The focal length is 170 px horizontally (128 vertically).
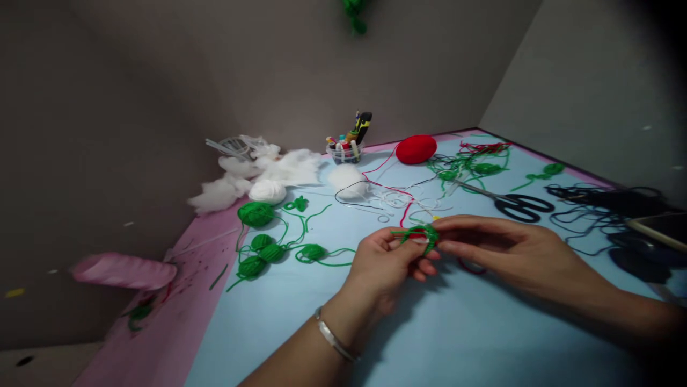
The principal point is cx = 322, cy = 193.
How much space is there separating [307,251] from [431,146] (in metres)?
0.385

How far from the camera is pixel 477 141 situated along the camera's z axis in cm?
42.5

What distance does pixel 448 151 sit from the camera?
1.386ft

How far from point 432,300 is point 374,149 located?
18.12 inches

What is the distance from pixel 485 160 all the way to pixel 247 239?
0.550m

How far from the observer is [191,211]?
39.9 cm

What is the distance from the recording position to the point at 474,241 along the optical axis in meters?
0.194

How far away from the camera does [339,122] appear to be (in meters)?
0.984

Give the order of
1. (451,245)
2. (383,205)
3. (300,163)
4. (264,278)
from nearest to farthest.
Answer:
(451,245) → (264,278) → (383,205) → (300,163)

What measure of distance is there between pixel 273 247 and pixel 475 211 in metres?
0.335

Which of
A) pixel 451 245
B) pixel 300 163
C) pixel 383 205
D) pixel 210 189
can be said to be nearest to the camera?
pixel 451 245

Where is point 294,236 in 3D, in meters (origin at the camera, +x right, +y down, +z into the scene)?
(-0.051, 0.105, 0.312)

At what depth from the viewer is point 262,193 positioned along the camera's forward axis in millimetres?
355

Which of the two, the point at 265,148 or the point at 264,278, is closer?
the point at 264,278

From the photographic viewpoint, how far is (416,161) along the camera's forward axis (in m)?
0.395

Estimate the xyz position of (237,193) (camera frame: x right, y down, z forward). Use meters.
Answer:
(-0.205, 0.000, 0.408)

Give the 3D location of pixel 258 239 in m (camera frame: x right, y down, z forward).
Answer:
(-0.108, 0.105, 0.289)

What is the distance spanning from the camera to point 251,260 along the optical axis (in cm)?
26.4

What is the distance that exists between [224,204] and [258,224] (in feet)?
0.484

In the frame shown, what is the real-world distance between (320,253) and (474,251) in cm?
18.1

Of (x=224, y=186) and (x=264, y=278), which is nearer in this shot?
(x=264, y=278)

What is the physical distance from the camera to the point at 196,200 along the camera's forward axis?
38.7 centimetres
